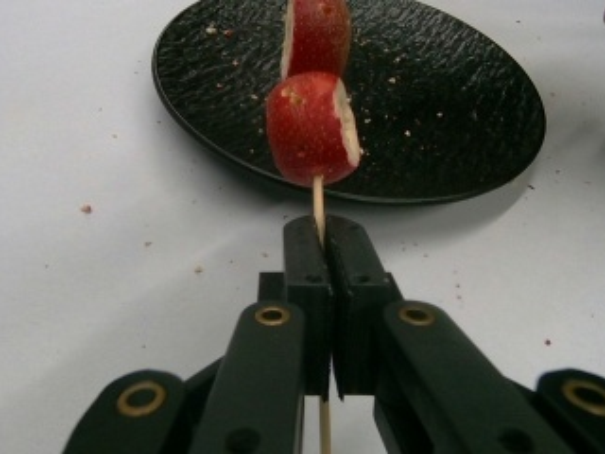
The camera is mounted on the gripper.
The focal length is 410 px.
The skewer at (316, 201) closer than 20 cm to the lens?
yes

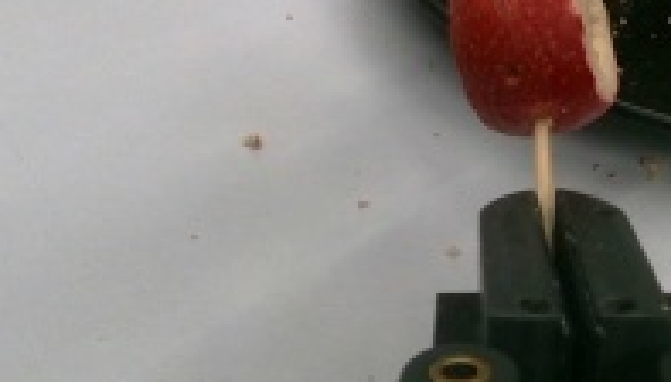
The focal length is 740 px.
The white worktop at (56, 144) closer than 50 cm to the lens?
yes

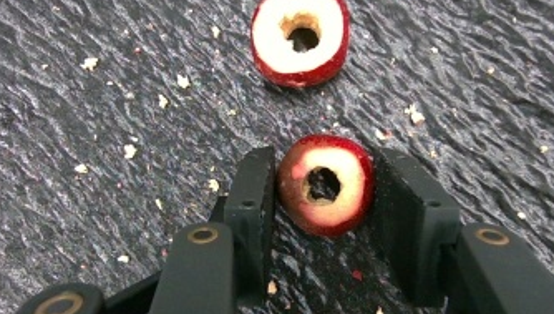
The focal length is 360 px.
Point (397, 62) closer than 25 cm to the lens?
yes

